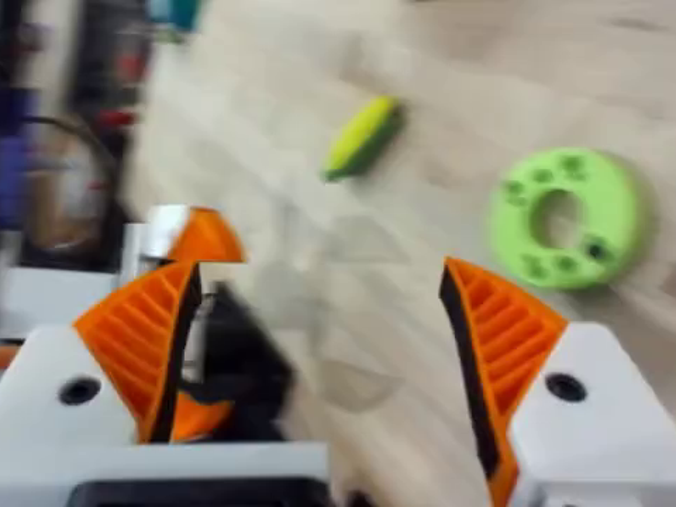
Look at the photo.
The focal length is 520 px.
(1) How far apart are the surface at (92, 254) and the surface at (538, 404) in real space, point to point?
Solution: 1564mm
(2) Give an estimate of the distance between the surface at (438, 387) and the yellow-green vegetable seen at (362, 137).
Solution: 216mm
(3) Say which is more distant from the camera: the yellow-green vegetable seen at (362, 137) or the surface at (610, 321).
Solution: The yellow-green vegetable seen at (362, 137)
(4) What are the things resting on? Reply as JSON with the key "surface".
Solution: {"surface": "light wooden tabletop"}
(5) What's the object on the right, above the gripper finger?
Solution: a light green ring-shaped object
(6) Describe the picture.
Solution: A blurry wrist-camera view shows orange and white gripper fingers over a pale wooden surface with a green ring, a small yellow-and-green object, and clutter on the left.
